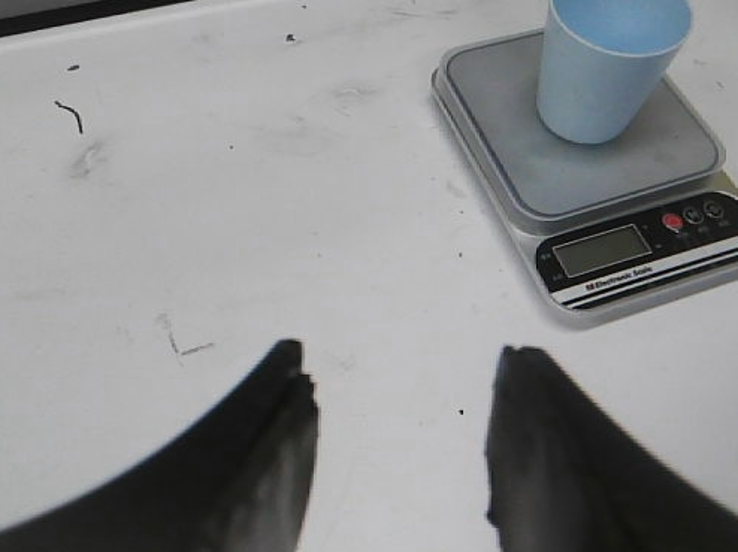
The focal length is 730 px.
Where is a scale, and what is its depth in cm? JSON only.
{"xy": [629, 223], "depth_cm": 43.0}
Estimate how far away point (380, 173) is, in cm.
46.7
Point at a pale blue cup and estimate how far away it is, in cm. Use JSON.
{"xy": [619, 20], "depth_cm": 42.4}
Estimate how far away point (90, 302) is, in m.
0.402
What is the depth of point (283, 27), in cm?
53.9
